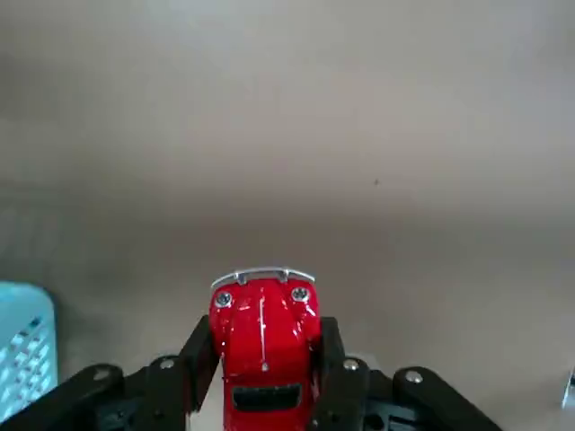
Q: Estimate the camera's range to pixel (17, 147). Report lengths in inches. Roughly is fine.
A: 13 inches
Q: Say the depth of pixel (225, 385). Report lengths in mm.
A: 131 millimeters
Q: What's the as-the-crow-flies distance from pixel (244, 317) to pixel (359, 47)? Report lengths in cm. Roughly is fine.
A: 28 centimeters
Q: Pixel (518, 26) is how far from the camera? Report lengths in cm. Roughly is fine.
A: 32 centimeters
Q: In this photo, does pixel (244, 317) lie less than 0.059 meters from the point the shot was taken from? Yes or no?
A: no
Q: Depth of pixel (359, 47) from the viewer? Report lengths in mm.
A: 319 millimeters
